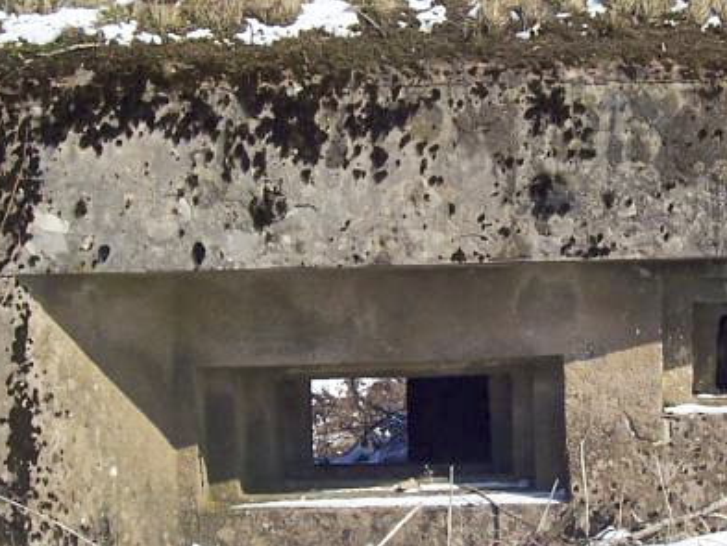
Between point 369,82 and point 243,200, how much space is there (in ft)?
1.66

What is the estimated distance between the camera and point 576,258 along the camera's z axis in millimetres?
4030

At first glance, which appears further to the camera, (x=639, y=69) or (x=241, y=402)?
(x=241, y=402)

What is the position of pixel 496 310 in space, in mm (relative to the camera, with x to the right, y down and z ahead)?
(417, 116, 4267)

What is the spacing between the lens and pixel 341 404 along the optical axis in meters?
9.32

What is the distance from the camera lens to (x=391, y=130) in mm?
4029

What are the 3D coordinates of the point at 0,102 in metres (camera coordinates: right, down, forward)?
(-1.04, -0.49, 4.04)

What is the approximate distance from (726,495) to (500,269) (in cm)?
98

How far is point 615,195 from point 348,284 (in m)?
0.89

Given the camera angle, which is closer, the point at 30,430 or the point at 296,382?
the point at 30,430

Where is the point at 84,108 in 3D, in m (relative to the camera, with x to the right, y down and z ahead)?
(-0.80, -0.48, 4.03)

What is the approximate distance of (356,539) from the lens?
4299 mm

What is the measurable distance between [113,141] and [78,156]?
108mm

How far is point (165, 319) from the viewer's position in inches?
173

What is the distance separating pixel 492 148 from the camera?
4.03 m

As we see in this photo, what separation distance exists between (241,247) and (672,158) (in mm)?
1306

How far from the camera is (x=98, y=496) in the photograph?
13.5 ft

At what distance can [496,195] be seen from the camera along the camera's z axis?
402 centimetres

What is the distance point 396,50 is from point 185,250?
86 centimetres

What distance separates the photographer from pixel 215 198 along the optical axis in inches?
158

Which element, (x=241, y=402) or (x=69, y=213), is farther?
(x=241, y=402)
